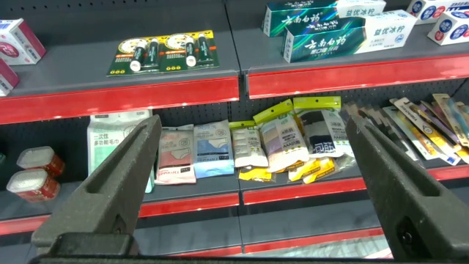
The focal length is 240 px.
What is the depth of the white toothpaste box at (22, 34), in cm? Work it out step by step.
True size ≈ 7.1 cm
Endpoints: (22, 19), (22, 64)
Apparent size = 64 - 19 = 45 px
Depth = focal length * true size / apparent size = 240 * 7.1 / 45 = 37.9 cm
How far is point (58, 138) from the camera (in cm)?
83.0
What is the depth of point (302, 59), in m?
0.39
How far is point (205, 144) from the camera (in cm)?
75.1
